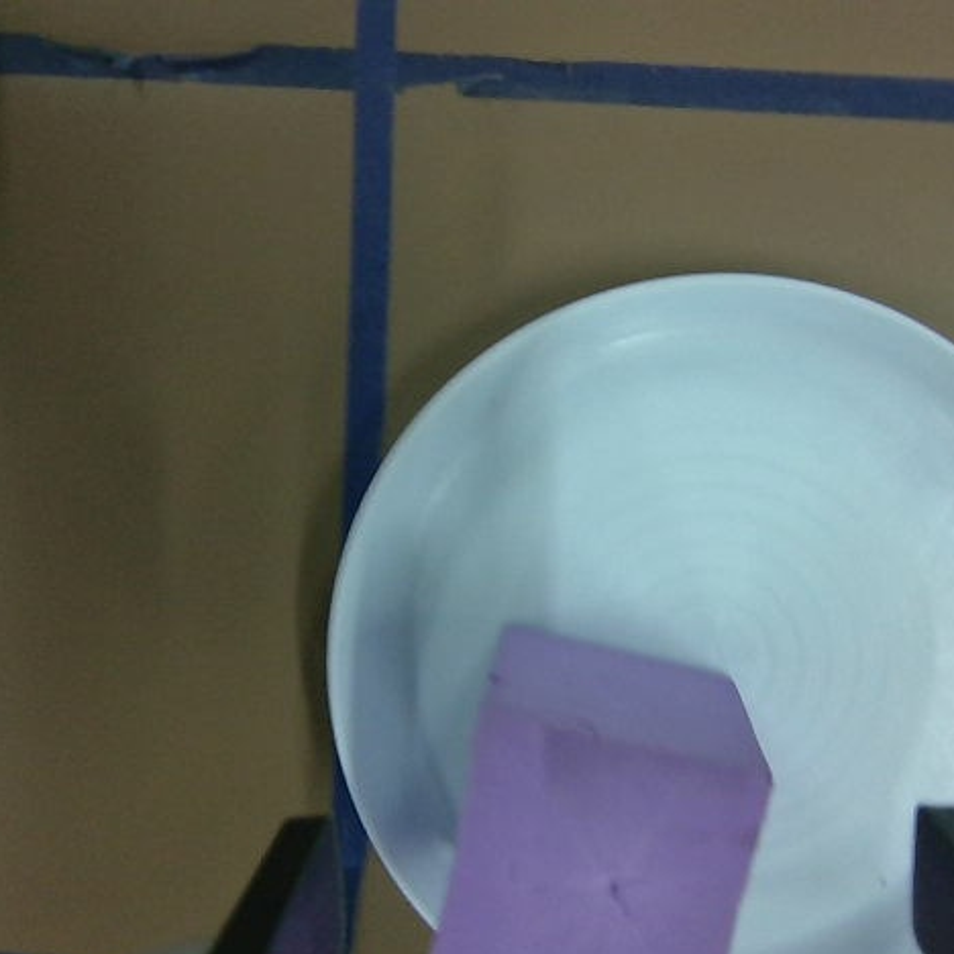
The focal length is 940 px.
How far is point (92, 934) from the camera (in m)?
0.26
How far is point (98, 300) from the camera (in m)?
0.24
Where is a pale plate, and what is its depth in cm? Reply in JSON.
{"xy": [851, 512], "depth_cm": 23.4}
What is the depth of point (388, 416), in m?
0.24
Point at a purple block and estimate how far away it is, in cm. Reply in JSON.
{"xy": [606, 836], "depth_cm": 18.1}
